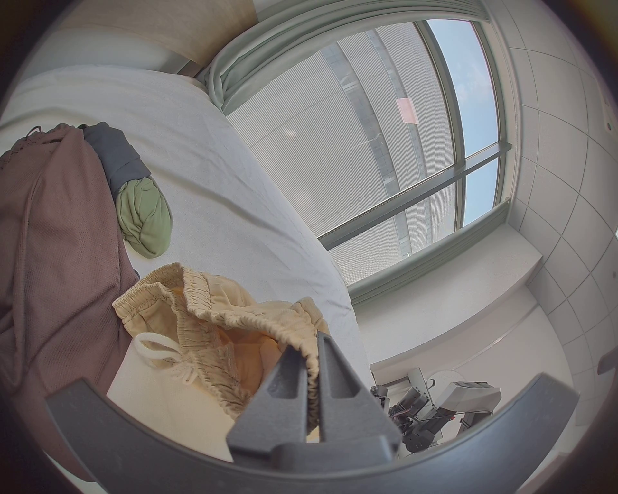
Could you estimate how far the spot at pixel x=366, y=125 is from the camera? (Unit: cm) That's 103.1 cm.
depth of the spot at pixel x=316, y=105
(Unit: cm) That's 91.7 cm.
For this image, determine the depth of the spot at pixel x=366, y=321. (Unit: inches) It's roughly 77.4 in from the lens.
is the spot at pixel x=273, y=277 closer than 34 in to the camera Yes
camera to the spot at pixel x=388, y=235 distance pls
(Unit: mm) Approximately 1616 mm.
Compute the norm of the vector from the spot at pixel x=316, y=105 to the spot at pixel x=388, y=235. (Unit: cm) Estimated: 133.3 cm.
